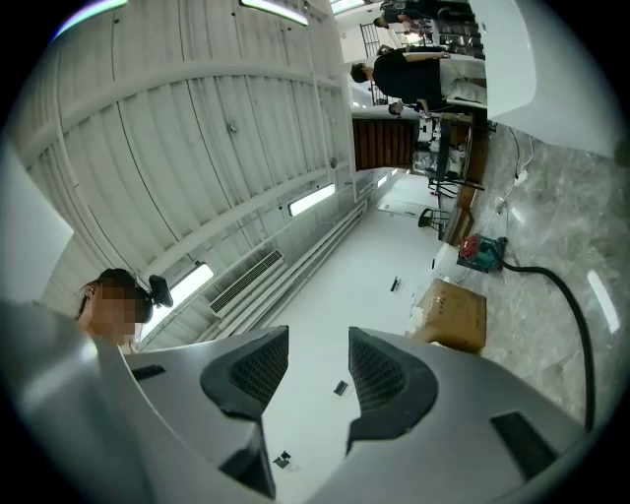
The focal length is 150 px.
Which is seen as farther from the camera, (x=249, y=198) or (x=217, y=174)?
(x=249, y=198)

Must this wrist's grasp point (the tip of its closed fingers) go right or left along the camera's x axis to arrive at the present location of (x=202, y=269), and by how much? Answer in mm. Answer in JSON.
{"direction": "left", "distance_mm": 1170}

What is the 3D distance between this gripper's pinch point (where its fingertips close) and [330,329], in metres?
2.23

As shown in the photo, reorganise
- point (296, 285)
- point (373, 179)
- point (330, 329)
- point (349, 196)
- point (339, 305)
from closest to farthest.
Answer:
point (330, 329) → point (339, 305) → point (296, 285) → point (349, 196) → point (373, 179)

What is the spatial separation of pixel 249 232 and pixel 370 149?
12.193ft

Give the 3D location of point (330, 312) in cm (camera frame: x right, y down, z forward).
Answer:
(21.0, 93.3, 226.7)

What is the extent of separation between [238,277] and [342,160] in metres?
3.24

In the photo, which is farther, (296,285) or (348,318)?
(296,285)

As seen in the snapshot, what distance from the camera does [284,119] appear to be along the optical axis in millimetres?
1749

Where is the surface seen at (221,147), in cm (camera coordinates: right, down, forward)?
(-107.0, -120.3, 129.6)

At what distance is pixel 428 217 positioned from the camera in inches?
122.81

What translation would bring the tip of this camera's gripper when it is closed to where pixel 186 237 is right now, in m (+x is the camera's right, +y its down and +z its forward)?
(-1.373, -0.224, 1.169)

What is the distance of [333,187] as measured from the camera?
8.662ft

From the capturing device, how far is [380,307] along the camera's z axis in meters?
2.17

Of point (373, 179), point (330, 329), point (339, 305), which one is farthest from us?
point (373, 179)

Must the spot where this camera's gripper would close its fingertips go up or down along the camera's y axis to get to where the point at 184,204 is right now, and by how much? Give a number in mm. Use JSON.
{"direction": "up", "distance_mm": 574}

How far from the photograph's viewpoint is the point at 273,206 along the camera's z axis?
2152 mm

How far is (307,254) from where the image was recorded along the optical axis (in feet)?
8.72

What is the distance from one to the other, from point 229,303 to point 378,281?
7.864 feet

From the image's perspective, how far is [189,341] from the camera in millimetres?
1539

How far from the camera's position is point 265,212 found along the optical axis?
2073mm

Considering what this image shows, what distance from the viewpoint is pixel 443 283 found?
4.286 feet

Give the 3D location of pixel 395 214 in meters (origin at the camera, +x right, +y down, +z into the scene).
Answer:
(2.444, -1.242, 4.264)

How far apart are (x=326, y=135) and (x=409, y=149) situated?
283.6 cm

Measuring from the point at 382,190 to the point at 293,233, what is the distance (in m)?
5.01

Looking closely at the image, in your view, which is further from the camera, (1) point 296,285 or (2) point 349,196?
(2) point 349,196

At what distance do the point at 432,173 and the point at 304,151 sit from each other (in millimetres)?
2992
